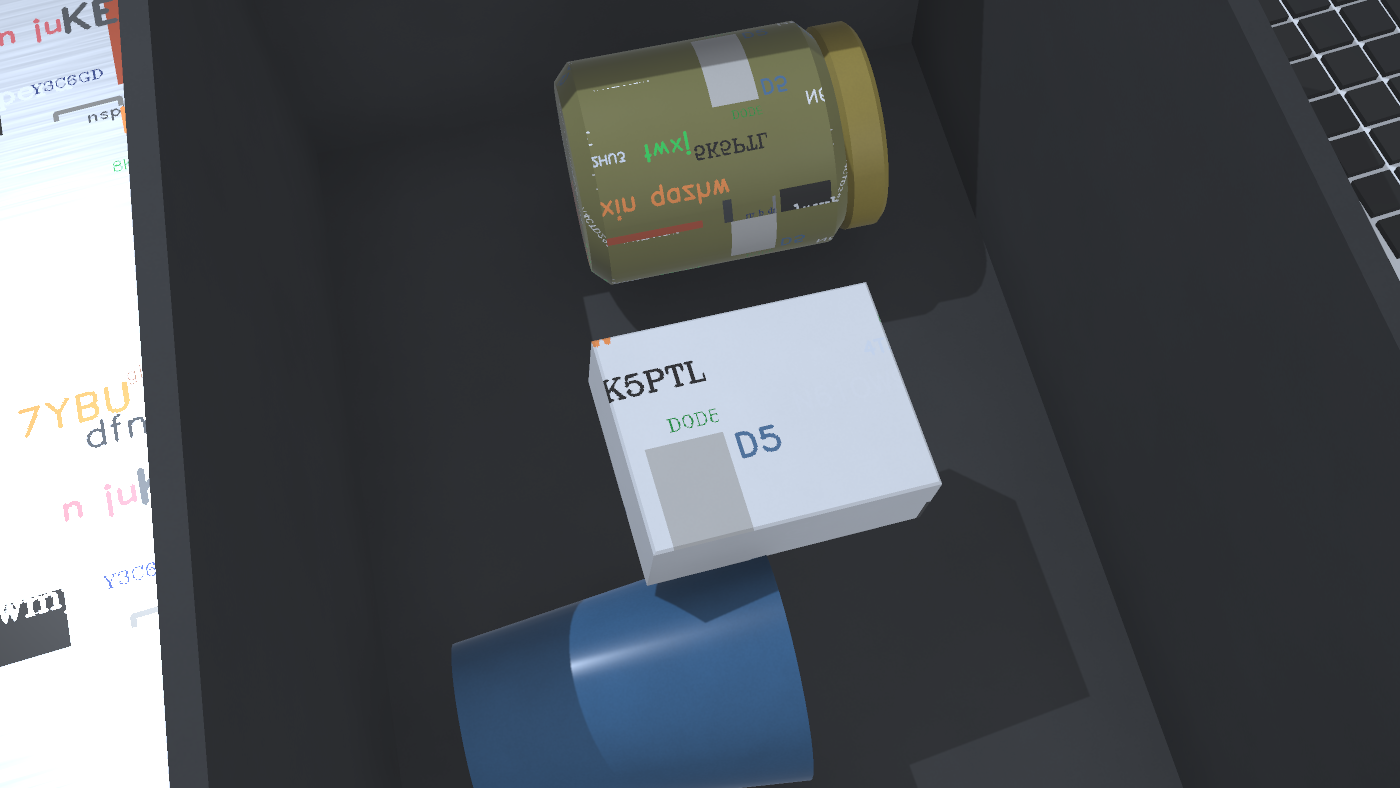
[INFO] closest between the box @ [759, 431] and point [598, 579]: box @ [759, 431]
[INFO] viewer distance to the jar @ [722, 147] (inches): 20
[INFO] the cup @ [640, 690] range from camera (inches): 17
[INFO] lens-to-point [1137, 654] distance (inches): 20
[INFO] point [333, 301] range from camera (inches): 22
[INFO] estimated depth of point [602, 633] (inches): 17
